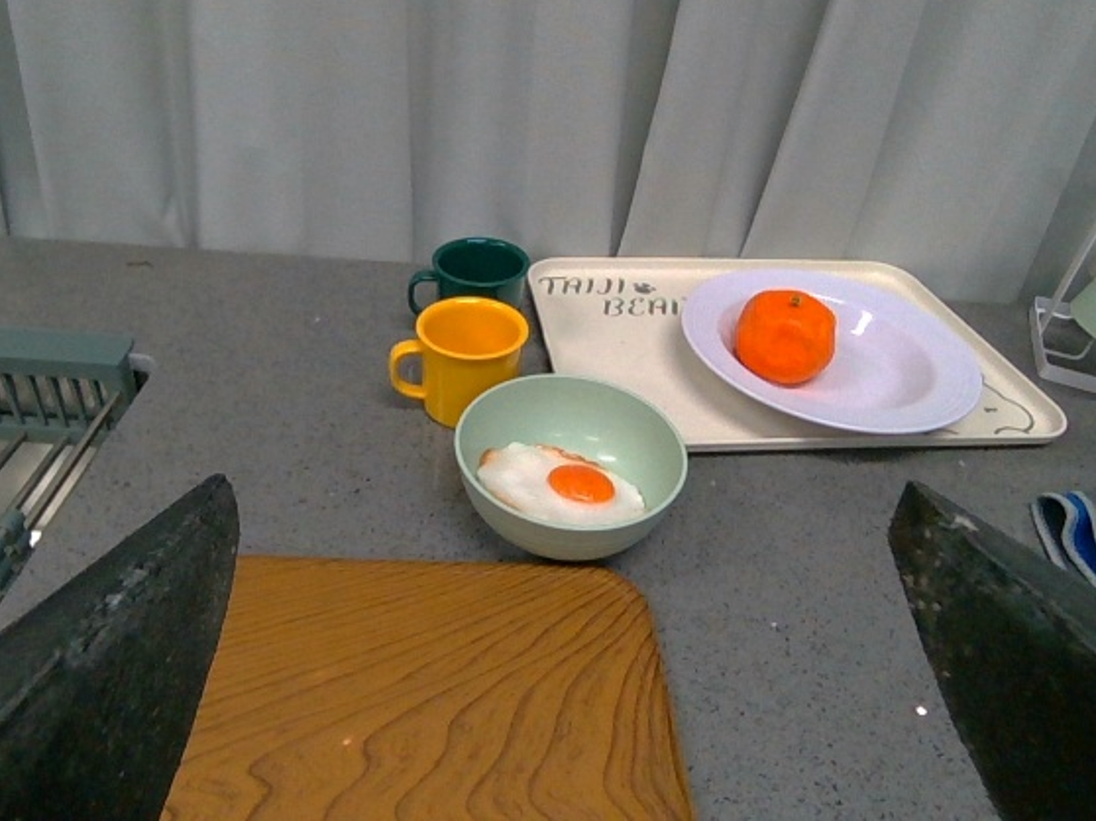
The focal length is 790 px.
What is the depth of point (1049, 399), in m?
0.608
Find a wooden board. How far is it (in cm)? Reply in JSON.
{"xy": [440, 692], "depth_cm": 36.8}
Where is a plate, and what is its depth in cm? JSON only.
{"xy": [900, 378], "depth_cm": 63.3}
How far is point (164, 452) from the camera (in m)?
0.518
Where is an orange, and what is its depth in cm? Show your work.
Location: (786, 328)
Endpoints: (735, 336), (833, 336)
Size in the image = 833 − 735 = 98 px
Actual size ≈ 7.1 cm
Distance = focal length × actual size ÷ size in the image = 790 × 7.1 ÷ 98 = 57.2 cm
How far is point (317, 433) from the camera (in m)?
0.542
